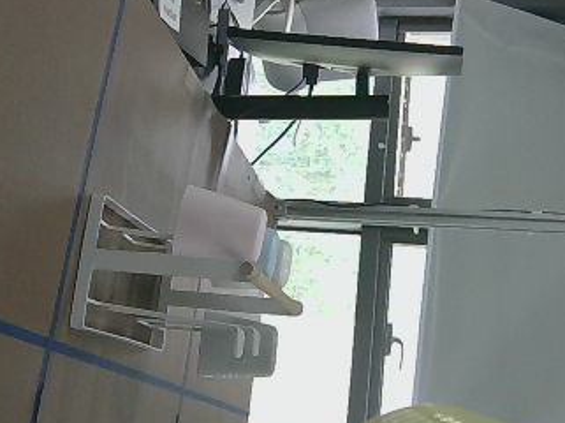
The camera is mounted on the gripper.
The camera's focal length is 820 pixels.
[request] What is the direct line distance between point 16,92 and point 46,270, in millimeters?
[reply] 164 millimetres
[request] Give me the range from the camera to point 16,92. In millimeters, please.
[reply] 659 millimetres
[request] Which is at less depth: point 229,115 or point 146,16?
[reply] point 146,16
[request] How far is point 305,108 located from point 314,113, in millimeters?
[reply] 17 millimetres
[request] What's the spatial distance between point 146,16 and point 14,14, in millimeters?
[reply] 279 millimetres
[request] How far into the scene is point 314,113, counting from the camera, in millimeters?
[reply] 1356 millimetres
